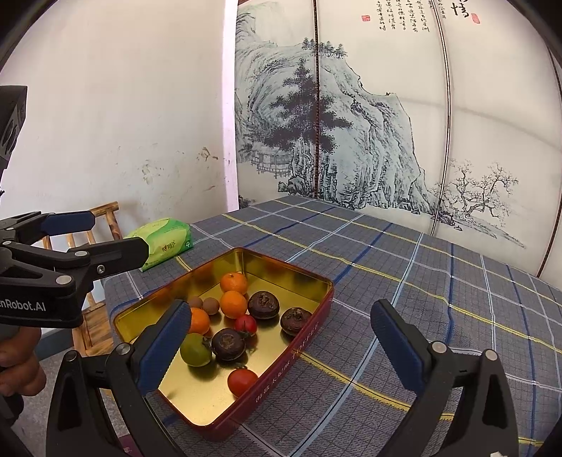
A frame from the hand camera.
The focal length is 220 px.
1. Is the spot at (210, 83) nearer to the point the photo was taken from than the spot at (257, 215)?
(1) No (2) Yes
1
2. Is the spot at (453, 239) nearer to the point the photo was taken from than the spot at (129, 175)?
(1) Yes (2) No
1
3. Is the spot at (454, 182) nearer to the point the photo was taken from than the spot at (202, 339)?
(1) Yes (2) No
2
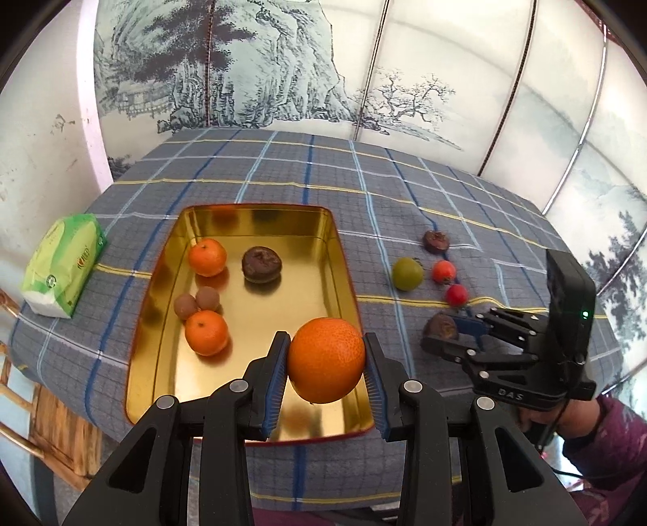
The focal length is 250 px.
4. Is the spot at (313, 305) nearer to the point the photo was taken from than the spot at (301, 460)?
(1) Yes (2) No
2
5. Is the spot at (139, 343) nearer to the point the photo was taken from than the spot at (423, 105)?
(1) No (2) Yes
2
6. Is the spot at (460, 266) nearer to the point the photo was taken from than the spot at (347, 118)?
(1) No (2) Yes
2
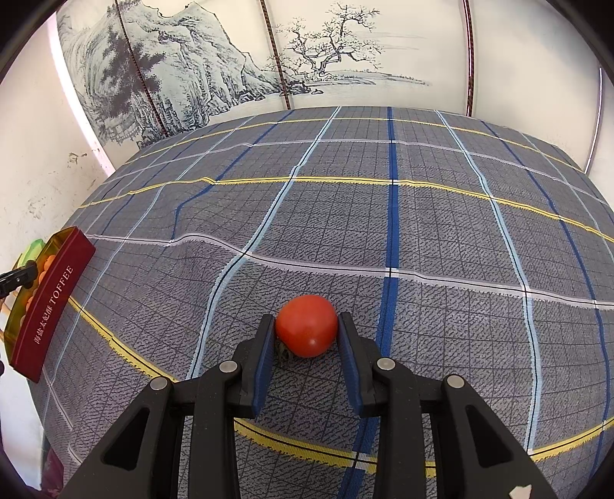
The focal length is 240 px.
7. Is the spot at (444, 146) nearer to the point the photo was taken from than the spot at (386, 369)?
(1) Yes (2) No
2
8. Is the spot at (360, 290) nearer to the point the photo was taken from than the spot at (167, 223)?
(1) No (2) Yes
2
